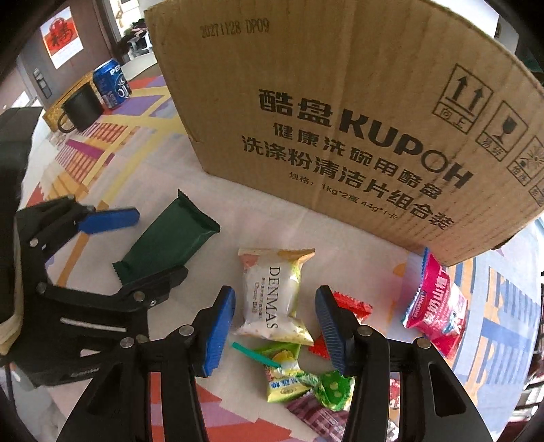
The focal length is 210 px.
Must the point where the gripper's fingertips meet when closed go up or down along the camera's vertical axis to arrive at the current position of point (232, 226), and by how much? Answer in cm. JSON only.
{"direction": "up", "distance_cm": 4.2}

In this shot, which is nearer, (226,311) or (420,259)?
(226,311)

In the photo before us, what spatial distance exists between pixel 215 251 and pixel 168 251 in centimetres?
3.5

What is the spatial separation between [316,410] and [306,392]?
16 mm

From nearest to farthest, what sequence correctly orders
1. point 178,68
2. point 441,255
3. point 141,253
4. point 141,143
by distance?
point 178,68 < point 441,255 < point 141,253 < point 141,143

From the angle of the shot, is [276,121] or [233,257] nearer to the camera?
[276,121]

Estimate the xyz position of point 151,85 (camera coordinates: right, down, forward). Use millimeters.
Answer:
(-262, -316, 301)

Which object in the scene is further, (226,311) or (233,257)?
(233,257)

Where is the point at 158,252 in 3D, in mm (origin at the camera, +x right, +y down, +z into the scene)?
(-87, 13, 139)

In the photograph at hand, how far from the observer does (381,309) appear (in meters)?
0.12

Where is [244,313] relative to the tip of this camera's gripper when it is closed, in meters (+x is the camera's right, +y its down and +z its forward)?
(-0.018, 0.007, -0.021)

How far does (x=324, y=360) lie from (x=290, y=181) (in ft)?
0.39

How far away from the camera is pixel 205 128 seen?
0.380ft

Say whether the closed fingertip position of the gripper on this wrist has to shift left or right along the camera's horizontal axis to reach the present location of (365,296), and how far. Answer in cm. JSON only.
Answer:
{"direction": "right", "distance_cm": 6.1}

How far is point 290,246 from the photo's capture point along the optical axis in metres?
0.15

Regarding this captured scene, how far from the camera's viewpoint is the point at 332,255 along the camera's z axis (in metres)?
0.14

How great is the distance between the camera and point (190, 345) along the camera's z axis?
0.07m

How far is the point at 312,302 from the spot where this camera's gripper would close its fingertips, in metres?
0.03

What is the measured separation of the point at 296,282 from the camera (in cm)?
11.2

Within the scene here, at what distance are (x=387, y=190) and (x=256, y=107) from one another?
78 millimetres

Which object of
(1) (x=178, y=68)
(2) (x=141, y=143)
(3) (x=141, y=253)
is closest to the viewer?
(1) (x=178, y=68)

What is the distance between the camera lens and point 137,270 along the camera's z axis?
0.14 metres

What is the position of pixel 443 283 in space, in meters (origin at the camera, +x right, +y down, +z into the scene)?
(0.112, 0.033, 0.104)

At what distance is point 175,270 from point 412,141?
15.0 centimetres

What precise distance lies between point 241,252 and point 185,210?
5.6 cm

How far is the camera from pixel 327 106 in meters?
0.07

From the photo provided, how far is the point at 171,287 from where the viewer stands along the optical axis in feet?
0.42
